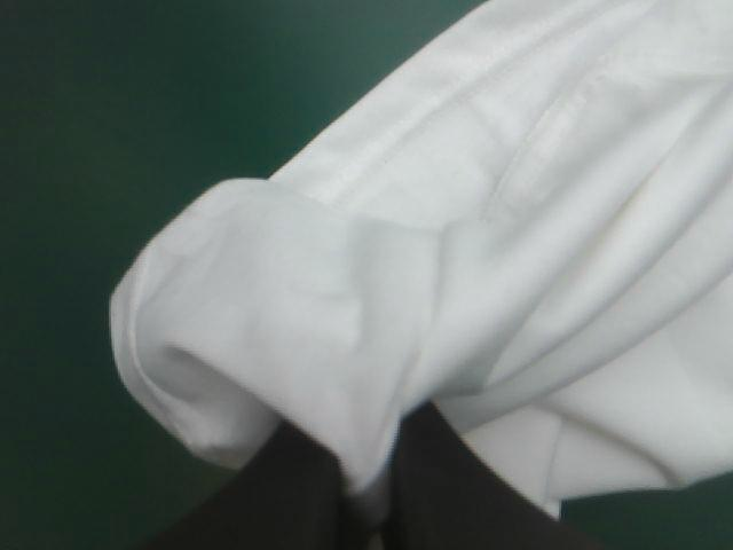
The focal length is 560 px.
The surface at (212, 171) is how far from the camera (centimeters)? 19.9
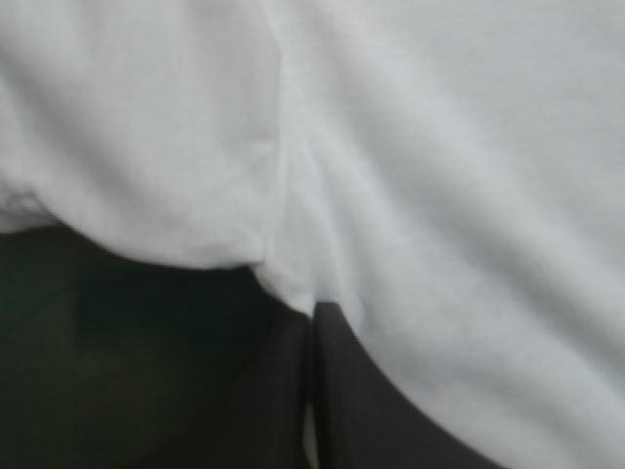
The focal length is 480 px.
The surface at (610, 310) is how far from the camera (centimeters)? 12.6
